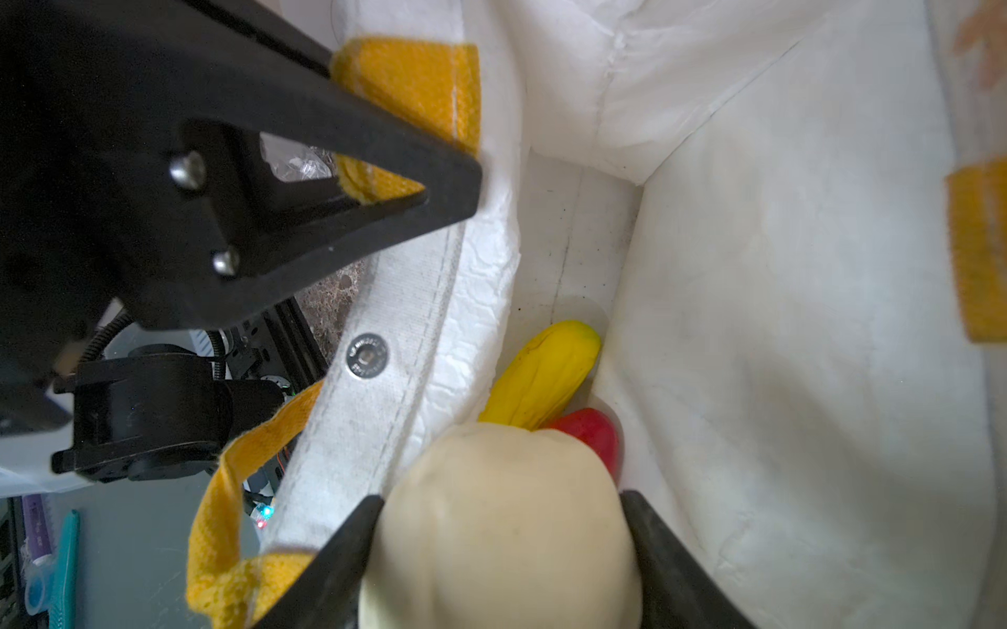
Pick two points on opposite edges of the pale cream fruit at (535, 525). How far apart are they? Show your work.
Actual size ≈ 5.4 cm
Endpoints: (377, 525), (627, 525)
Size in pixels = 627 - 377 = 250 px
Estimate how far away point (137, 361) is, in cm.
24.8
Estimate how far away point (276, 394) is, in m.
0.351
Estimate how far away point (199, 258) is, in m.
0.080
